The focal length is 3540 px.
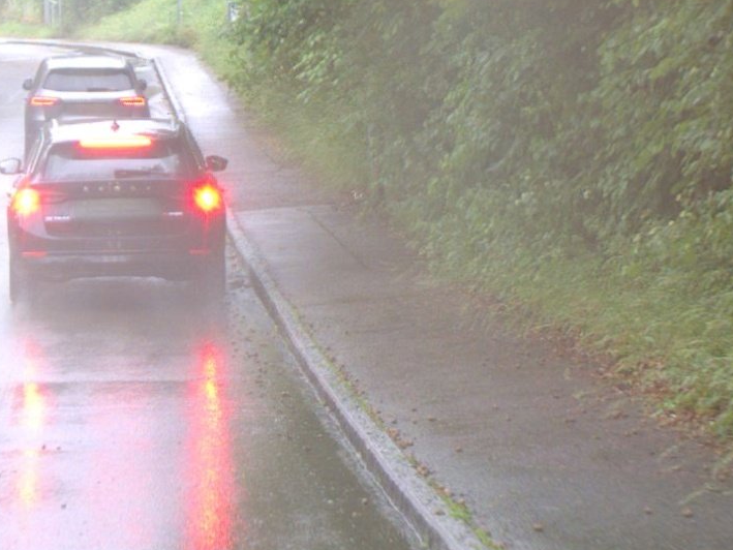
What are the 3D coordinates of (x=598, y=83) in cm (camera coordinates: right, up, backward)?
(156, 128, -2406)

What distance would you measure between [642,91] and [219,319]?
5880 millimetres

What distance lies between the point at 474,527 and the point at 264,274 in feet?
47.3

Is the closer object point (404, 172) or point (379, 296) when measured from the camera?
point (379, 296)

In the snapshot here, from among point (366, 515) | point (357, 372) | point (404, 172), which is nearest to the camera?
point (366, 515)

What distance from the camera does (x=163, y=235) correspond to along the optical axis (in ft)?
89.4

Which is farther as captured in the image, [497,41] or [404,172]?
[404,172]

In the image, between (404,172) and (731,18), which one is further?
(404,172)

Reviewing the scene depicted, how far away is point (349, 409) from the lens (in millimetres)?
20438

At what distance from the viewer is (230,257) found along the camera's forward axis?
27.4 metres

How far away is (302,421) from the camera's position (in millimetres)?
19722

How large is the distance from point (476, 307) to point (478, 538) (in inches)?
479

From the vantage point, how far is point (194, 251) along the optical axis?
2727 cm

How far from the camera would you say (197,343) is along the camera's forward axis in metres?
25.2

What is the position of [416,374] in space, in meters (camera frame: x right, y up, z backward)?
(0.29, -0.59, -21.21)

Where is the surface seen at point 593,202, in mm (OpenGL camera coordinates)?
(1562, 498, -24538)

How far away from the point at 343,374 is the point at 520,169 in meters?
4.65

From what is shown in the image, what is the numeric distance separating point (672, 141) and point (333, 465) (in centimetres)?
478

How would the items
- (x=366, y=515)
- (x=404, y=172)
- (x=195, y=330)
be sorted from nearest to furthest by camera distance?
(x=366, y=515) < (x=195, y=330) < (x=404, y=172)

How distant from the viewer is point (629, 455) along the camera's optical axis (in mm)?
16396

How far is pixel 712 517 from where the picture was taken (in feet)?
45.5

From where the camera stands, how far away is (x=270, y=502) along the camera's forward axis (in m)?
16.0

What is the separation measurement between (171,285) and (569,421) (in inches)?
383
